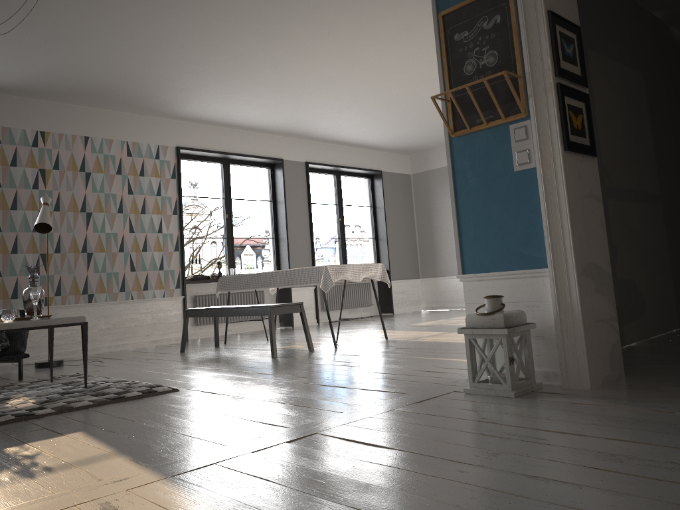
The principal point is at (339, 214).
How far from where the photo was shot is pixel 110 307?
7.11 meters

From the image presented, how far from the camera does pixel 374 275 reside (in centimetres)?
603

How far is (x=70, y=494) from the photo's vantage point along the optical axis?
184 centimetres

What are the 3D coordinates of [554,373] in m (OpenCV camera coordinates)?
(1.08, 0.80, 2.97)

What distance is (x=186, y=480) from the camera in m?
1.90

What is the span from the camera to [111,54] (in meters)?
5.78

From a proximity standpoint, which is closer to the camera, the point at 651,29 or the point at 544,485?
the point at 544,485

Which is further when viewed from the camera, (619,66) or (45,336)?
(45,336)

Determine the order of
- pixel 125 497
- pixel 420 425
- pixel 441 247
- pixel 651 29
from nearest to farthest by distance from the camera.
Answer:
pixel 125 497 → pixel 420 425 → pixel 651 29 → pixel 441 247

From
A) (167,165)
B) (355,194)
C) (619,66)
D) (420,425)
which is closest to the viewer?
(420,425)

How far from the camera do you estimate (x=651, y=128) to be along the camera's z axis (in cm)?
526

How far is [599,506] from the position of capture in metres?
1.45

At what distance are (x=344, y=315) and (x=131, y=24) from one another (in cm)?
628

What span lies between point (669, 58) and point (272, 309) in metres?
4.66

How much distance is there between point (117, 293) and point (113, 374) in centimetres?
261

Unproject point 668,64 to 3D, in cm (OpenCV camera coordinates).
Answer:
(328, -150, 587)

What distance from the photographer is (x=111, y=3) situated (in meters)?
4.79

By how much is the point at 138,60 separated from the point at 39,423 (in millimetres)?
3984

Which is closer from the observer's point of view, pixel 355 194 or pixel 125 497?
pixel 125 497

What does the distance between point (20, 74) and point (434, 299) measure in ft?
25.1

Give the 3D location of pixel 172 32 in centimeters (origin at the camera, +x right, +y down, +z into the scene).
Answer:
(-154, -167, 540)

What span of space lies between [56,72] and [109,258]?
230 centimetres

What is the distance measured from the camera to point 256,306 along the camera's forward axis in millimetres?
5370
